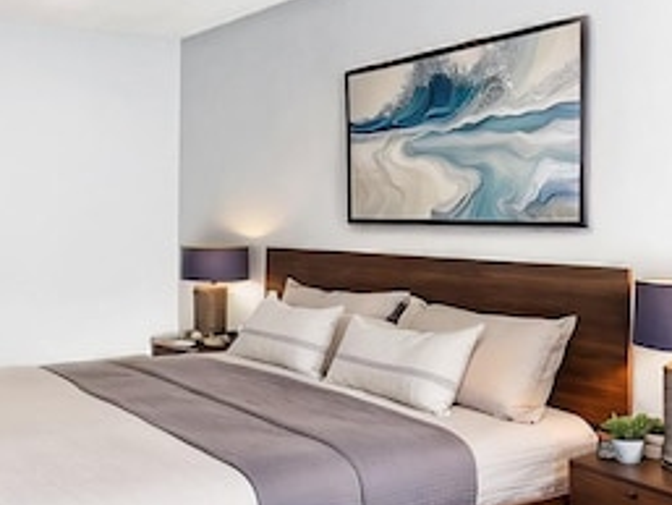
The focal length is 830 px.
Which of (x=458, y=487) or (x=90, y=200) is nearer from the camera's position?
(x=458, y=487)

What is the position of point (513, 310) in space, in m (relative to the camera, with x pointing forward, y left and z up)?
(3.61, -0.68, -0.23)

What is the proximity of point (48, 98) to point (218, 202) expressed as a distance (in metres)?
1.33

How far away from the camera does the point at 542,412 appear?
3.26m

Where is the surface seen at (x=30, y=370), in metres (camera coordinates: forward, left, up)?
(3.52, 1.36, -0.53)

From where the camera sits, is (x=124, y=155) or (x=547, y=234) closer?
(x=547, y=234)

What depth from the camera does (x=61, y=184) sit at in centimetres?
529

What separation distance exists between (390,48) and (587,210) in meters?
1.31

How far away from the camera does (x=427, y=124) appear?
397cm

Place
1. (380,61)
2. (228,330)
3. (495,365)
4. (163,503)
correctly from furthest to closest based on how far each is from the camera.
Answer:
(228,330) > (380,61) > (495,365) > (163,503)

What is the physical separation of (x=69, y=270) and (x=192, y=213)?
3.10 feet

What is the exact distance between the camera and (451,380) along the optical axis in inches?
127

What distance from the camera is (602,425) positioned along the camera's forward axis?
3122mm

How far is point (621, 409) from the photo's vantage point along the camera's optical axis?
3264 mm

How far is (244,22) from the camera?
17.0ft

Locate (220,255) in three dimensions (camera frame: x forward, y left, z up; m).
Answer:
(4.94, 0.71, -0.01)

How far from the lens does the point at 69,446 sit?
2463 mm

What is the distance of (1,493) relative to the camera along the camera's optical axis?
2.03 m

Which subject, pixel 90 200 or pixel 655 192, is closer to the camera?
pixel 655 192

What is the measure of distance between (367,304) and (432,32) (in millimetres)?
1293

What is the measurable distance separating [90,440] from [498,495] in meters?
1.33

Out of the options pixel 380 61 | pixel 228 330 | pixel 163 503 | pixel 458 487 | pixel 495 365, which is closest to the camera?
pixel 163 503

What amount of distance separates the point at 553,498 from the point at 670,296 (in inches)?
30.9
